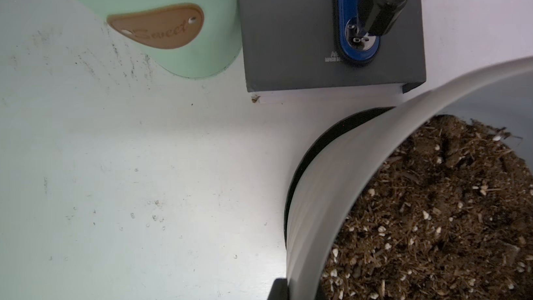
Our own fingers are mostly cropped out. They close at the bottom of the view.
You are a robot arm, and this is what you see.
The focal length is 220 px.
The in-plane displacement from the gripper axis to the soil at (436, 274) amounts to 0.098 m right and 0.048 m down.
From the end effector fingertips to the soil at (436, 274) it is 0.118 m.
